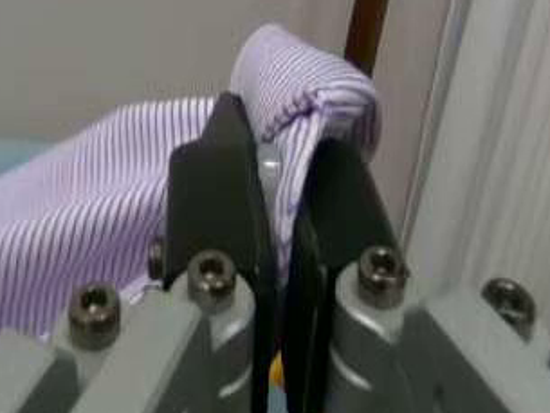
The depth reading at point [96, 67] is 735 mm.
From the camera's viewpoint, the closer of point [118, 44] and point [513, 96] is point [118, 44].
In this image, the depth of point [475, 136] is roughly 1273 mm.
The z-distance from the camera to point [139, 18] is 751 mm.
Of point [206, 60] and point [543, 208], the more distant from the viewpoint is point [543, 208].
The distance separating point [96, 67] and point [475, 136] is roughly 837 mm.
